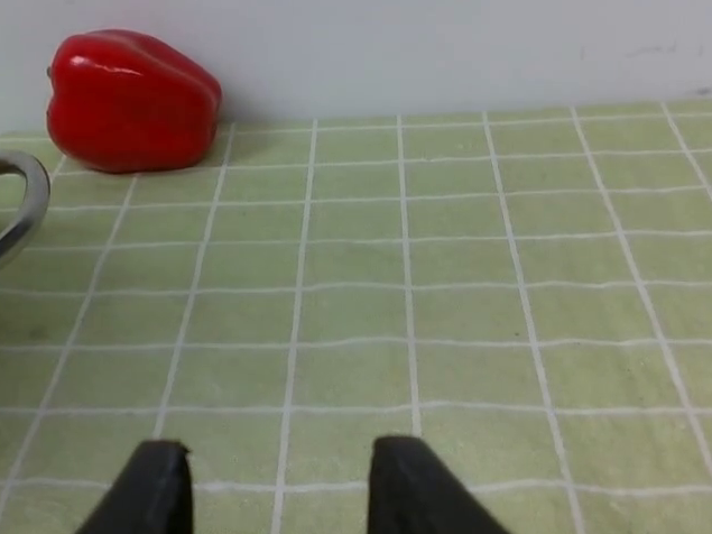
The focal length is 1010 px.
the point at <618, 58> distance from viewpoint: 57.6 cm
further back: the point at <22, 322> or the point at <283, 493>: The point at <22, 322>
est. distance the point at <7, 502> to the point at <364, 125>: 31.3 cm
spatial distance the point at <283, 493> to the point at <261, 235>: 16.8 cm
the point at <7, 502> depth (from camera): 34.1 cm
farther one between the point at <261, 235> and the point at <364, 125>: The point at <364, 125>
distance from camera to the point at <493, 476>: 34.6 cm
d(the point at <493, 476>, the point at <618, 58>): 31.0 cm
